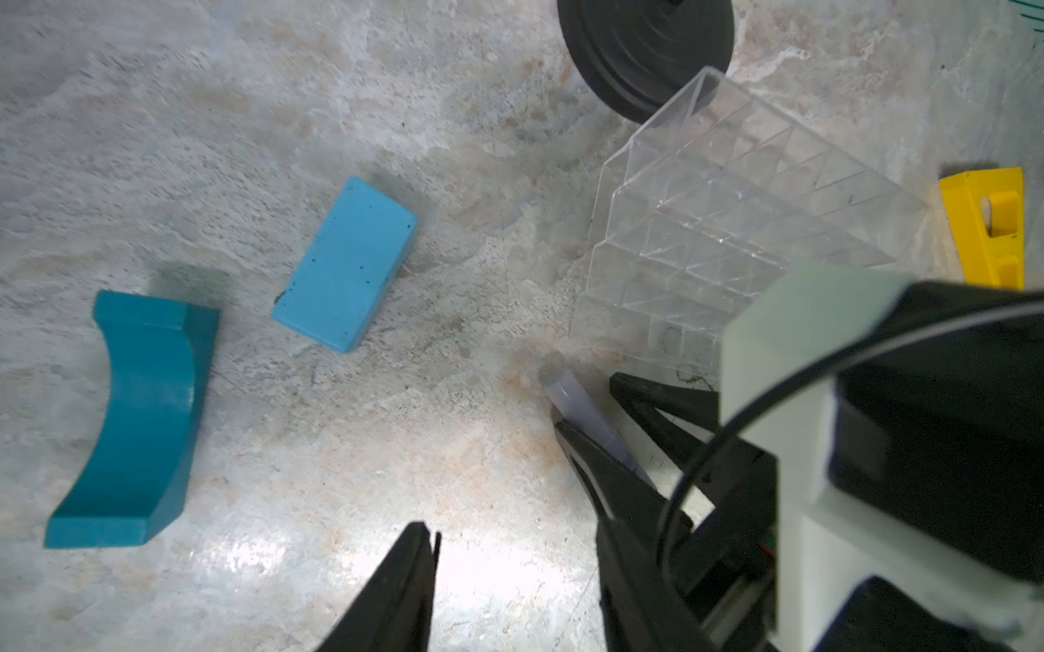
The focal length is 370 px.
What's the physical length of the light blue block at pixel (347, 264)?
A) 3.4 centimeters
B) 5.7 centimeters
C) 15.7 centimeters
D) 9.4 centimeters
B)
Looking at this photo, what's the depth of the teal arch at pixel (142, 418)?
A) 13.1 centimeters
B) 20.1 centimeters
A)
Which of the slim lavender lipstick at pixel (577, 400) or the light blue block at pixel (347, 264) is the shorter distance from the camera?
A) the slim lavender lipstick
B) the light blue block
B)
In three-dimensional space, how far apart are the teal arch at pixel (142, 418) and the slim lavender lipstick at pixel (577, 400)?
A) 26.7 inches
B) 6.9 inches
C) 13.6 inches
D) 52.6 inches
B)
